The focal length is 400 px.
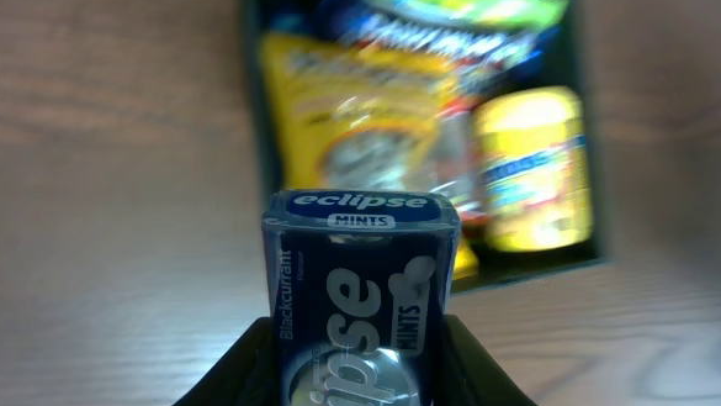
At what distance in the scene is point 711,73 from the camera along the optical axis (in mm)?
378

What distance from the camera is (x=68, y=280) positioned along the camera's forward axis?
9.14 inches

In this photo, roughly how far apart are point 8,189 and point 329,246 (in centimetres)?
24.7

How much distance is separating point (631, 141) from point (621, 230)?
0.078 metres

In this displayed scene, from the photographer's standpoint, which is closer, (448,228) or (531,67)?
(448,228)

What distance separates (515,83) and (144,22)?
0.793 ft

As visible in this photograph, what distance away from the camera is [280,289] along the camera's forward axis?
78 millimetres

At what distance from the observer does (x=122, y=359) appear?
0.240 metres

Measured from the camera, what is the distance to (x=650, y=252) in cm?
35.7

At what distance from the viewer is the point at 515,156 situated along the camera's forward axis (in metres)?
0.232

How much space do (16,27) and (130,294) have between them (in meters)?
0.169

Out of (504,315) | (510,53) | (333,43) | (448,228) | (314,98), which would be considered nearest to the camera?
(448,228)

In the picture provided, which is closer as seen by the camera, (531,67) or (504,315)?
(531,67)

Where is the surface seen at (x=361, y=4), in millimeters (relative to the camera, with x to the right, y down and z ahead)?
(1, -107, 214)

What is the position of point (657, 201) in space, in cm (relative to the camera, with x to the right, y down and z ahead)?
(26.5, -0.1, 35.9)

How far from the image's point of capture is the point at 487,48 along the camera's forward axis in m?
0.240

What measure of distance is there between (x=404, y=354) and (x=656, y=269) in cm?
37.7

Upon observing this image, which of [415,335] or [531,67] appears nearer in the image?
[415,335]

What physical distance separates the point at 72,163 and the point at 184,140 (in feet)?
0.213

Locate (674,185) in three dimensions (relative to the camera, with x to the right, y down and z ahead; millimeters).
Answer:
(285, -16, 365)

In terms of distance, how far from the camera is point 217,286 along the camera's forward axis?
256 mm

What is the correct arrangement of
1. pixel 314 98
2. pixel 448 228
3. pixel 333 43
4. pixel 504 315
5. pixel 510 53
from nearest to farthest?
pixel 448 228
pixel 314 98
pixel 333 43
pixel 510 53
pixel 504 315

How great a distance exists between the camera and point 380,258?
0.075 meters
